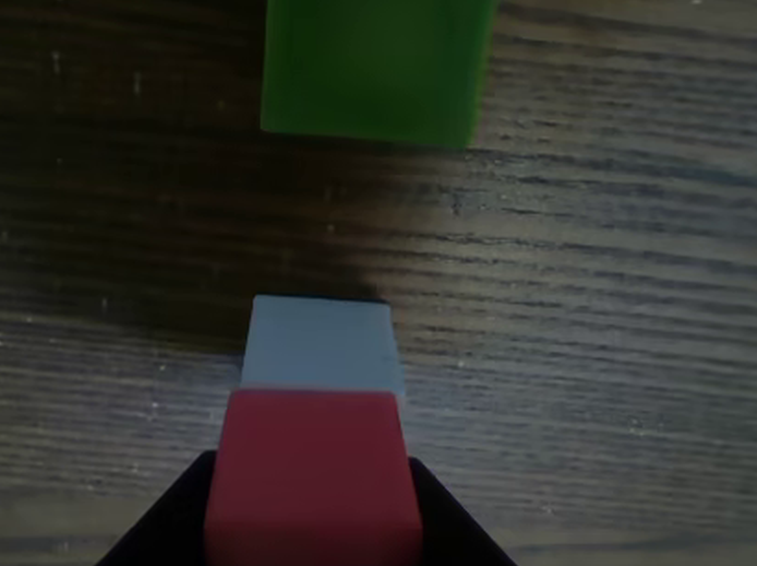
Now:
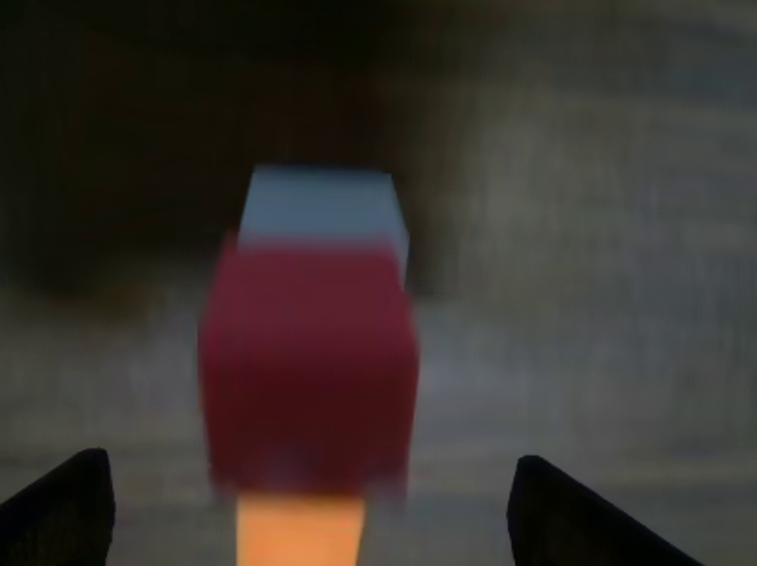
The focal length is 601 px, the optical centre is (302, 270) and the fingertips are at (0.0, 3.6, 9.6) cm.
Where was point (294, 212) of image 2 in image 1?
[296, 350]
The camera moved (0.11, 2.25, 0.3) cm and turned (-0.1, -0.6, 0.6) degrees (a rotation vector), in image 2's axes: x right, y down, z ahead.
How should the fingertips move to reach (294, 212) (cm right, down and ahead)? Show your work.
Same point in image 1: (296, 350)
Lens distortion: small
Without the rotation = (296, 350) rotated by (0.1, 0.6, -0.6) degrees = (303, 349)
Disparity in y = 349 − 212 = 137 px
Pixels from centre = 349 − 270 = 79 px
Depth = (focal length × move down − pixels from centre × move ahead) / disparity = (601 × 2.25 − 79 × 0.3) / 137 = (1352.25 − 23.7) / 137 = 1328.55 / 137 = 9.7 cm
Right of the camera = (x − centre x) × depth / focal length = (294 − 302) × 9.7 / 601 = -0.1 cm
Down from the camera = (y − centre y) × depth / focal length = (212 − 270) × 9.7 / 601 = -0.9 cm
Offset = (right, down, depth) − fingertips = (-0.1, -0.9, 9.7) − (0.0, 3.6, 9.6) = (-0.1, -4.5, 0.1) cm
Would closing now pinch that exact spot? no
